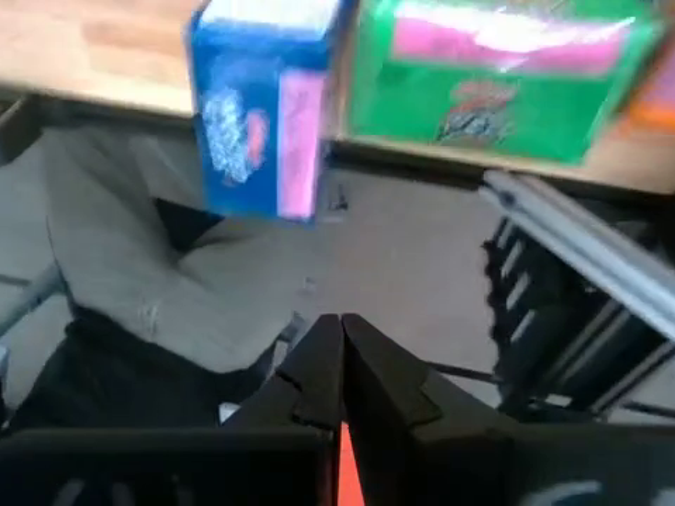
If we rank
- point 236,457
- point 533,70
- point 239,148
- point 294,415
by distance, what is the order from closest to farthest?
point 236,457 → point 294,415 → point 533,70 → point 239,148

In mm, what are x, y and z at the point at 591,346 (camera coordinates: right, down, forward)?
(199, 74, 375)

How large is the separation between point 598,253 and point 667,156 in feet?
0.240

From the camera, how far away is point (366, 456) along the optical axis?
0.082 meters

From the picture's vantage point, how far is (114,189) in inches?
29.47

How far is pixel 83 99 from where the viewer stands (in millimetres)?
293

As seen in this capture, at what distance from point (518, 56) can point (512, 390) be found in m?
0.402

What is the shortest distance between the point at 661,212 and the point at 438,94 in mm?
226

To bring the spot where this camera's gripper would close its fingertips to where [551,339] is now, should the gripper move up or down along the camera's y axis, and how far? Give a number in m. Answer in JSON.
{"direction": "down", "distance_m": 0.054}

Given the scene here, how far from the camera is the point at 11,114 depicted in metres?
0.269

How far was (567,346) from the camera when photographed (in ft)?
1.257

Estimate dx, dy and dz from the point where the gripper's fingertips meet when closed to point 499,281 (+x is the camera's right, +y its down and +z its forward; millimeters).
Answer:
(172, 12, 400)

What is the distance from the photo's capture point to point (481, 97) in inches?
5.15

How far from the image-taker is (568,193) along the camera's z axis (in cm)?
29.2

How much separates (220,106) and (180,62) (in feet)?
0.499

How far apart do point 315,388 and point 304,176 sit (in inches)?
4.05

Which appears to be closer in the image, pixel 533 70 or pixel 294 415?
pixel 294 415

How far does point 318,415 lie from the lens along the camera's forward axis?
61mm

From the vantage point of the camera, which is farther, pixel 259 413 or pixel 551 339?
pixel 551 339

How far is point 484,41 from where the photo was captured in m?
0.122

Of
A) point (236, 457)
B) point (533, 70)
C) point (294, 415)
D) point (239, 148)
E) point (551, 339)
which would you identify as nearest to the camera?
point (236, 457)

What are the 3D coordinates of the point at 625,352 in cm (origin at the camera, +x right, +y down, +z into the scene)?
(22.5, 7.8, 37.6)

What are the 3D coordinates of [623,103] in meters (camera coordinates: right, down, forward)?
(0.078, -0.041, 0.131)

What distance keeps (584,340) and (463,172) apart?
181 mm

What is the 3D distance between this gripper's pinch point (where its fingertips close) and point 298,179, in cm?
6.9

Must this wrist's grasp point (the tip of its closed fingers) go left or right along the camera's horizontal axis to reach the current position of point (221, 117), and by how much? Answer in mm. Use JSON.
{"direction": "left", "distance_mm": 40}
